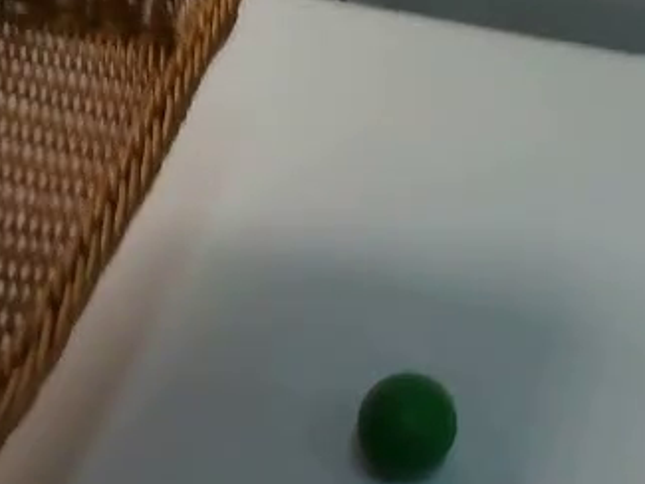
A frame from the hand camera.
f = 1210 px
Question: Check whether the ball measures more than 3.3 inches from side to side. (Y/N)
Answer: N.

Question: Find the depth of the basket. Round it.
Answer: 23 inches.

Question: In this picture, how far from the camera is the ball? Round it.
Answer: 21 inches.

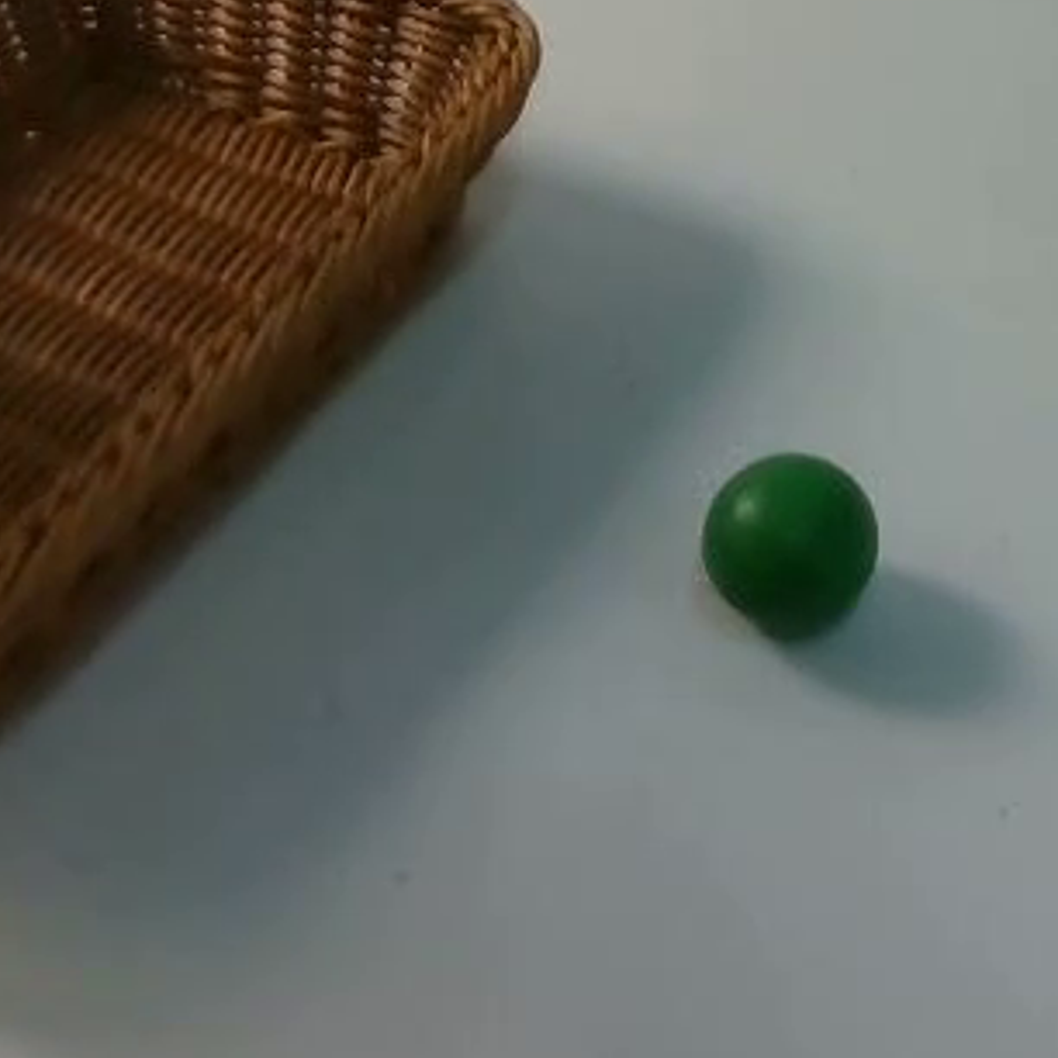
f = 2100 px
Question: Find the depth of the ball. Round it.
Answer: 20 inches.

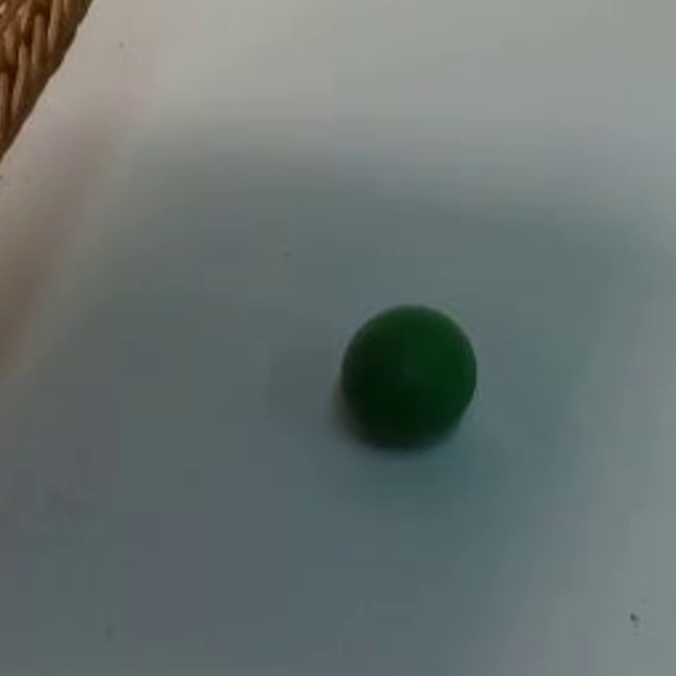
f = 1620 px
Question: Find the depth of the ball. Round it.
Answer: 20 inches.

